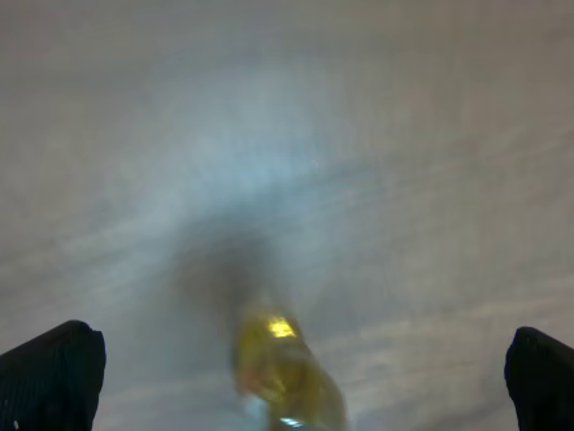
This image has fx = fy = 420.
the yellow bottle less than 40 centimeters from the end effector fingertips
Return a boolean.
True

